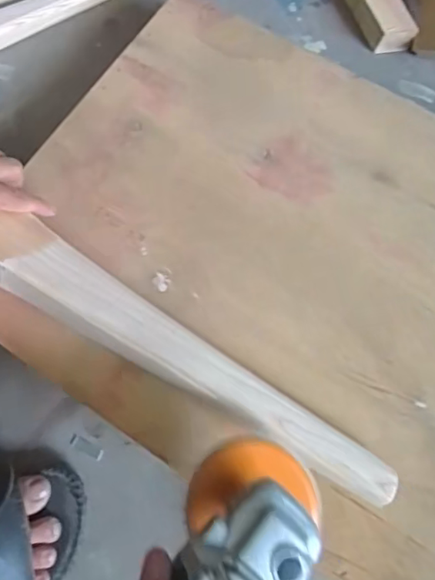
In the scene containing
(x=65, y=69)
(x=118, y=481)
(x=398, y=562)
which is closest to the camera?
(x=398, y=562)

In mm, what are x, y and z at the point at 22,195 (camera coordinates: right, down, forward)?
(-174, -84, 458)

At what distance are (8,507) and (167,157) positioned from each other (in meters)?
0.351

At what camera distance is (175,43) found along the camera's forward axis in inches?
23.04

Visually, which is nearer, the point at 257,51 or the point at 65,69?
the point at 257,51

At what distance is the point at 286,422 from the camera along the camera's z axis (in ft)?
1.525

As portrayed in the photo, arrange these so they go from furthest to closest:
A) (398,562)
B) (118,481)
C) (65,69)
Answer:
1. (65,69)
2. (118,481)
3. (398,562)

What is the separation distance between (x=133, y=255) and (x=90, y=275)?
0.066 metres

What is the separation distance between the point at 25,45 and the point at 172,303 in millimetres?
408

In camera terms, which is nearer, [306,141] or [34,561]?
[34,561]

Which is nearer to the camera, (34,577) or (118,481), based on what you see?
(34,577)

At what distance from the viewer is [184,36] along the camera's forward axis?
1.931 ft

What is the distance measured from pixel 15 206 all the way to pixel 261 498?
0.300 meters

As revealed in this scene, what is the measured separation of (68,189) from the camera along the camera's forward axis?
528 millimetres

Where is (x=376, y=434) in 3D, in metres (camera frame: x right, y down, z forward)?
(0.134, 0.118, 0.505)

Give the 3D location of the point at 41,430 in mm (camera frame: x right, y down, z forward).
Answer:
(-174, 134, 546)

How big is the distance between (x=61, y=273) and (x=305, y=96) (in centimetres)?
32.8

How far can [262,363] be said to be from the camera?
0.507m

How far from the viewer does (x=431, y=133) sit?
0.574 metres

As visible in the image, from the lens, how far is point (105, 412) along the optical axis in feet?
1.632

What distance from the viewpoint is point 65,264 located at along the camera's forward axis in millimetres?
461

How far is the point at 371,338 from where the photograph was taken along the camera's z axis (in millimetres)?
526

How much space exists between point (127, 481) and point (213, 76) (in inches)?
16.84
